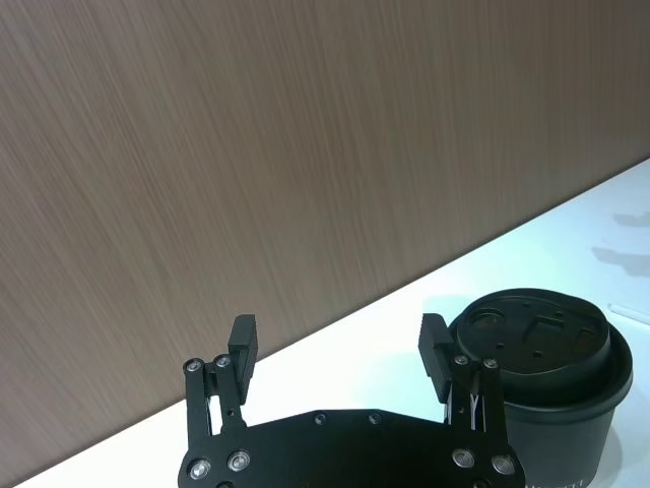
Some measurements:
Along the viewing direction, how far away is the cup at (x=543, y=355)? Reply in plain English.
The cup at (x=543, y=355) has a depth from the camera of 19 centimetres.
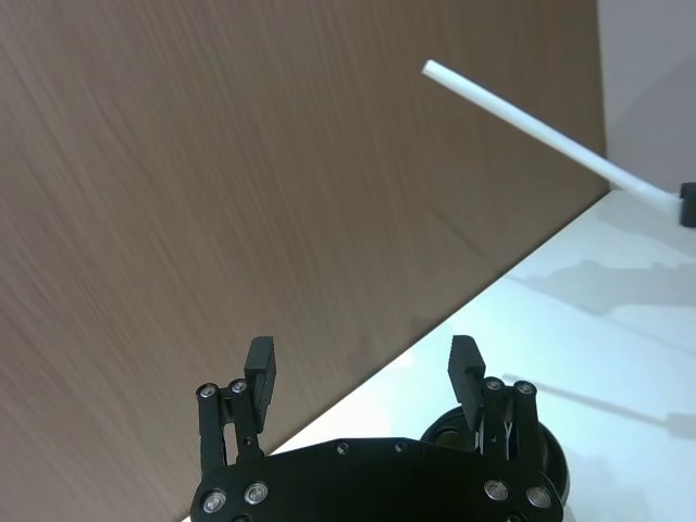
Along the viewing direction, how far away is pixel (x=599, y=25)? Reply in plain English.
Pixel (x=599, y=25) has a depth from the camera of 62 centimetres.
